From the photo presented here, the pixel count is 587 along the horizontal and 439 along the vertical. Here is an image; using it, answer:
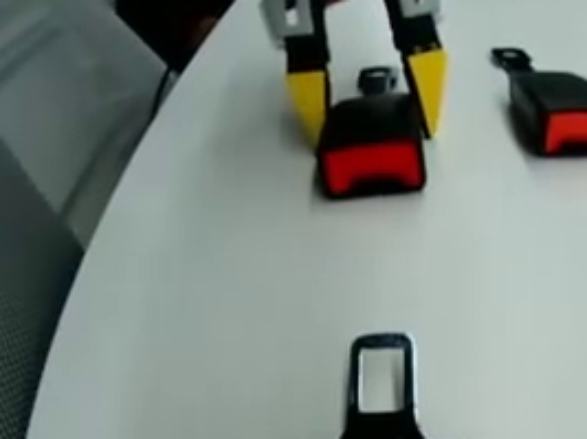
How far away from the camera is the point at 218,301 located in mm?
202

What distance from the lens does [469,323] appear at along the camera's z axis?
0.159 metres

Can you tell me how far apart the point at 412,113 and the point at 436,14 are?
0.064m

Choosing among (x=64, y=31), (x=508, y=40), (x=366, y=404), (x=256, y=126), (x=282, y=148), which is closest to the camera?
(x=366, y=404)

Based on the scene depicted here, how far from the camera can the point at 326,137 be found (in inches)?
8.83

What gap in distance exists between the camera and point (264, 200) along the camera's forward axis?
0.818 feet

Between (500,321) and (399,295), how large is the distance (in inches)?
1.63

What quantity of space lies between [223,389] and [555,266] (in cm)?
14.3

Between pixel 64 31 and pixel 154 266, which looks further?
pixel 64 31

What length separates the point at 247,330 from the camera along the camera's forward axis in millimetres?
185

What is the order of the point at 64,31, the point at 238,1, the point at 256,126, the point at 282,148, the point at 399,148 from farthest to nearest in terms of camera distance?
the point at 238,1 → the point at 64,31 → the point at 256,126 → the point at 282,148 → the point at 399,148

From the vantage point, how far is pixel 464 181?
22.1 centimetres

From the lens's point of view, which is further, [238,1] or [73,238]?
[238,1]

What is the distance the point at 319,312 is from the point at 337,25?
378mm

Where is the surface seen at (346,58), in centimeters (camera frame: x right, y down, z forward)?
(4.0, -14.0, 38.0)

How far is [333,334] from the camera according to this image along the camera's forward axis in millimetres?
172

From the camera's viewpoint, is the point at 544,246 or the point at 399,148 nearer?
the point at 544,246

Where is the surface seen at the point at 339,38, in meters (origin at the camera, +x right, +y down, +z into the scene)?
(0.038, -0.179, 0.429)

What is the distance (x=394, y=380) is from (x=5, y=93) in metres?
0.439

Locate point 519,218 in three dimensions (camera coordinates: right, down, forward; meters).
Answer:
(0.101, -0.004, 0.193)

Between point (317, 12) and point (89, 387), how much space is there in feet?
0.741

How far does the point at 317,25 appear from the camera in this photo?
9.79 inches

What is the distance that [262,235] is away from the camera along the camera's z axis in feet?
0.747
